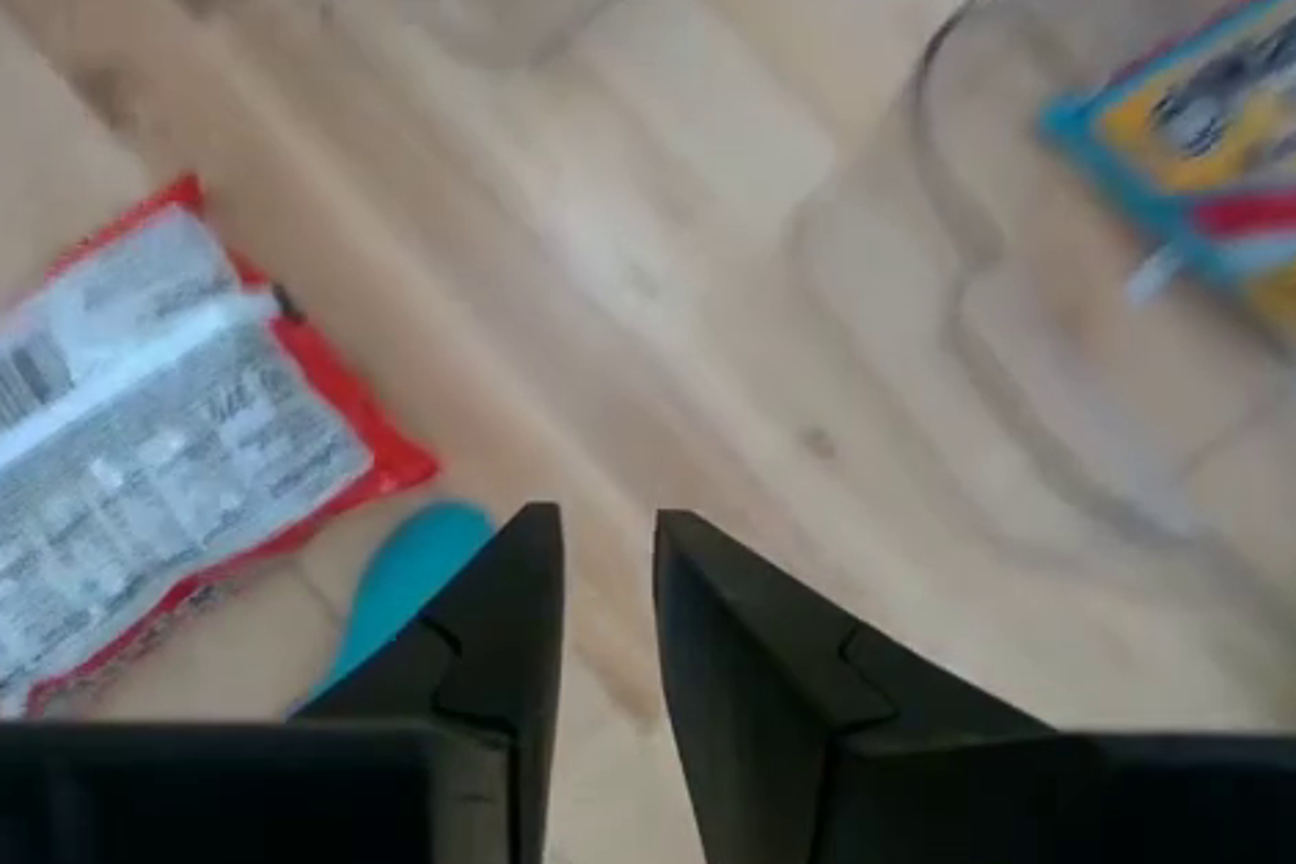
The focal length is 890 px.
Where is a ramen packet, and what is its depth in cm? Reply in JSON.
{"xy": [122, 447], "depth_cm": 22.9}
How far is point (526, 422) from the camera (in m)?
0.280
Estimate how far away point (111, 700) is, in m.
0.264
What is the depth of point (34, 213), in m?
0.277
